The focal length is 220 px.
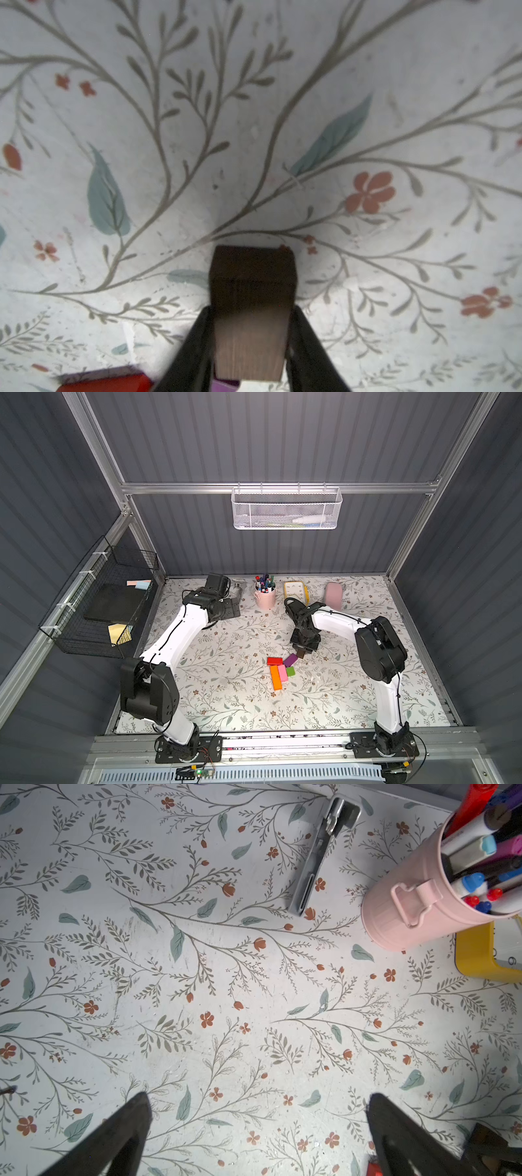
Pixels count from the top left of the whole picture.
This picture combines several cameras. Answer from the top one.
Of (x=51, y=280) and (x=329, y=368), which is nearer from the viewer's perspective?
(x=329, y=368)

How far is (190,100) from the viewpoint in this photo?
2.41 inches

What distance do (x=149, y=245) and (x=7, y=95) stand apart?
0.059 m

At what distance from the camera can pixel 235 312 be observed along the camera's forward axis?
0.264 feet

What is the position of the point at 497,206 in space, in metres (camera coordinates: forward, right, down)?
(0.075, 0.078, 0.003)

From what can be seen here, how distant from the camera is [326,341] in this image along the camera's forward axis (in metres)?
0.109

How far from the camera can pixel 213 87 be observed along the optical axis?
0.060m

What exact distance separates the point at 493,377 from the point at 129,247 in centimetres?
18.8

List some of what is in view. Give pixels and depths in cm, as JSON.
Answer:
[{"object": "dark brown block", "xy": [252, 288], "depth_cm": 7.5}]

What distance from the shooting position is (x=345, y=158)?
0.068m

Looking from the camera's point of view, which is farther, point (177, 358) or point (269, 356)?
point (269, 356)

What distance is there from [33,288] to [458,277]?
0.181 m

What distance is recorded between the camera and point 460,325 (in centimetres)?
10.2

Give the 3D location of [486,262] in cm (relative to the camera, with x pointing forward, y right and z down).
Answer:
(8.6, 8.5, 2.3)

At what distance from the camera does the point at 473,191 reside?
73 mm

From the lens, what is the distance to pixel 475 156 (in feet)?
0.222

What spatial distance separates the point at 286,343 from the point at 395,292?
4.9 cm
